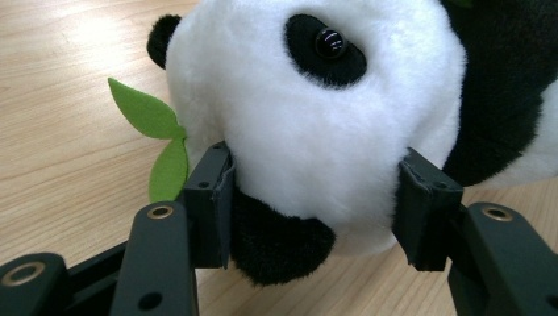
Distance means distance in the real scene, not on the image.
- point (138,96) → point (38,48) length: 13 cm.
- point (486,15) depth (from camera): 10 cm.
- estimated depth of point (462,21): 11 cm.
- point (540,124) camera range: 11 cm.
